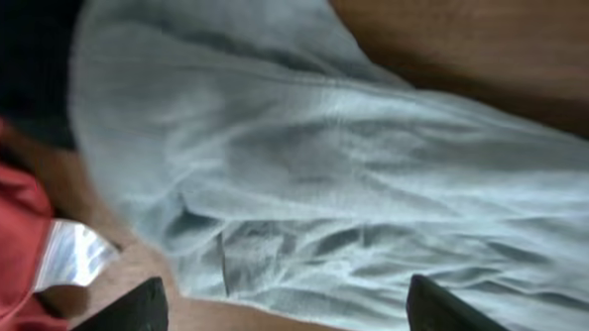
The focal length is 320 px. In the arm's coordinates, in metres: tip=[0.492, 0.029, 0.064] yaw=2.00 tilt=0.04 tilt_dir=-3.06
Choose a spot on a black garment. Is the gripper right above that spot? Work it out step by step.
Black garment: pixel (23, 29)
Where the gripper would land: (285, 199)
Offset right in the image ≈ -0.087 m
Offset up in the image ≈ 0.070 m
Image right, in the arm's axes = (cos(yaw), sin(yaw)) = (cos(2.00), sin(2.00)) = (-0.416, 0.909)
Image up, in the arm's axes = (-sin(yaw), cos(yaw)) = (-0.909, -0.416)
Move = offset right × image right + offset up × image up = -0.087 × (-0.416, 0.909) + 0.070 × (-0.909, -0.416) = (-0.027, -0.108) m
Target = tip + move = (0.492, 0.029) + (-0.027, -0.108) = (0.465, -0.079) m
Length of the move = √((-0.027)² + (-0.108)²) = 0.111 m
Lined up (within 0.02 m)? 0.111 ≥ 0.02, so no
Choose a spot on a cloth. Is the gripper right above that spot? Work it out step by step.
Cloth: pixel (14, 308)
Where the gripper would land: (285, 199)
Offset right in the image ≈ -0.121 m
Offset up in the image ≈ -0.044 m
Image right, in the arm's axes = (cos(yaw), sin(yaw)) = (cos(2.00), sin(2.00)) = (-0.416, 0.909)
Image up, in the arm's axes = (-sin(yaw), cos(yaw)) = (-0.909, -0.416)
Move = offset right × image right + offset up × image up = -0.121 × (-0.416, 0.909) + (-0.044) × (-0.909, -0.416) = (0.090, -0.092) m
Target = tip + move = (0.492, 0.029) + (0.090, -0.092) = (0.582, -0.063) m
Length of the move = √(0.090² + (-0.092)²) = 0.129 m
Lined up (within 0.02 m)? 0.129 ≥ 0.02, so no
